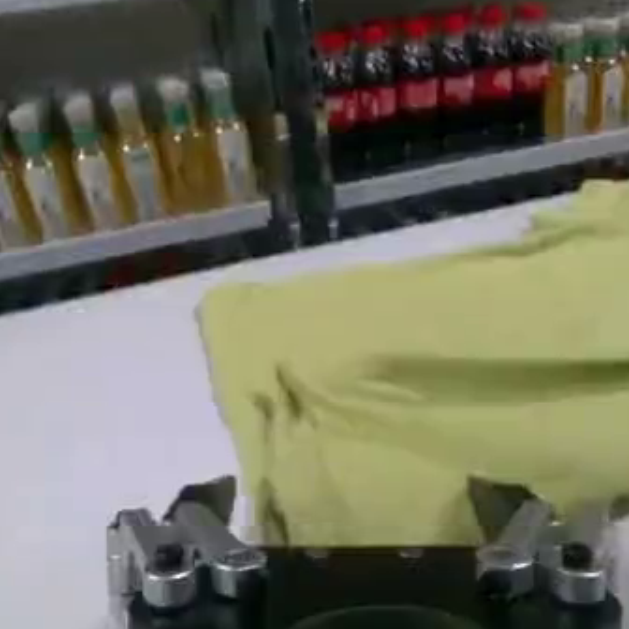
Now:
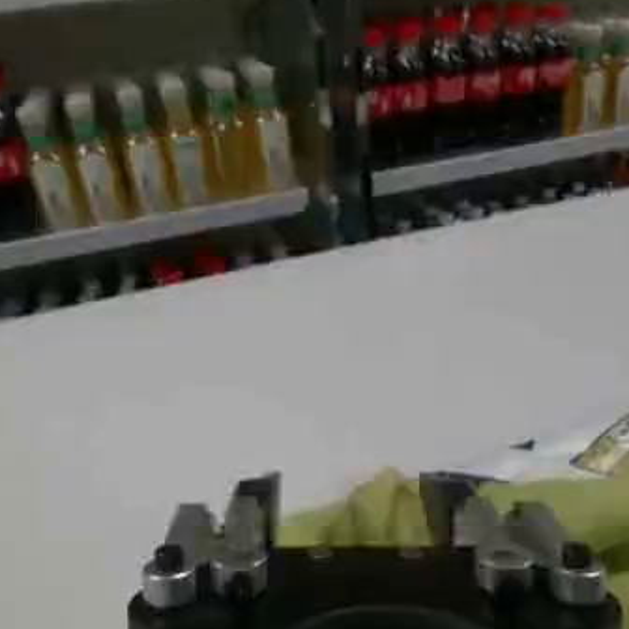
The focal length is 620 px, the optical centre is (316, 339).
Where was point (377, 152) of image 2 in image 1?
[342, 162]
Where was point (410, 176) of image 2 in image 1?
[377, 188]
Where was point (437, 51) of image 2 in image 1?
[405, 55]
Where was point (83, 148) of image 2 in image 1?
[30, 162]
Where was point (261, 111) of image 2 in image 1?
[219, 121]
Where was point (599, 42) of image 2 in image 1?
[580, 42]
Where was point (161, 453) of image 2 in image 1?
out of view
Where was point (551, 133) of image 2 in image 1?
[531, 140]
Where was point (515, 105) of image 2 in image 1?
[491, 110]
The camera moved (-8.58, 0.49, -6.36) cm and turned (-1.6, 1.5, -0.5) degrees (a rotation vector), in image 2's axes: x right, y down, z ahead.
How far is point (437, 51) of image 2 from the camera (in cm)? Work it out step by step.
In image 1: (405, 55)
Lens distortion: small
With the camera's turn undone = (405, 55) rotated by (1.6, -1.5, 0.5) degrees = (392, 36)
Disparity in x = 392 - 437 = -45 px
Pixels from centre = 392 - 316 = 76 px
Depth = (focal length * move right - pixels from centre * move ahead) / disparity = (620 * (-8.58) - 76 * (-6.36)) / (-45) = (-5319.6 - (-483.36)) / (-45) = -4836.24 / (-45) = 107.5 cm
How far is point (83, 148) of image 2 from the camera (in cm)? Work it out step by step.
In image 1: (30, 162)
Lens distortion: small
With the camera's turn undone = (30, 162) rotated by (1.6, -1.5, 0.5) degrees = (9, 138)
Disparity in x = 9 - 83 = -74 px
Pixels from centre = 9 - 316 = -307 px
Depth = (focal length * move right - pixels from centre * move ahead) / disparity = (620 * (-8.58) - (-307) * (-6.36)) / (-74) = (-5319.6 - 1952.52) / (-74) = -7272.12 / (-74) = 98.3 cm
